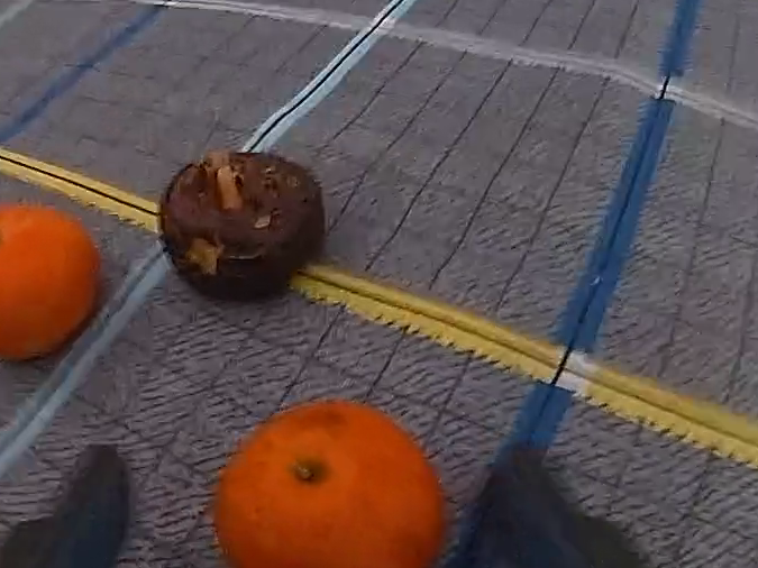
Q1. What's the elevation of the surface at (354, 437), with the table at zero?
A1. ~0.026 metres

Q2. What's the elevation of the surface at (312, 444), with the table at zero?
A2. ~0.027 metres

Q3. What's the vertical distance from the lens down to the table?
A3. ~0.123 metres

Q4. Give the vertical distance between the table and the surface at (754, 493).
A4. ~0.000 metres

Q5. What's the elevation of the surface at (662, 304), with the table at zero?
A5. ~0.000 metres

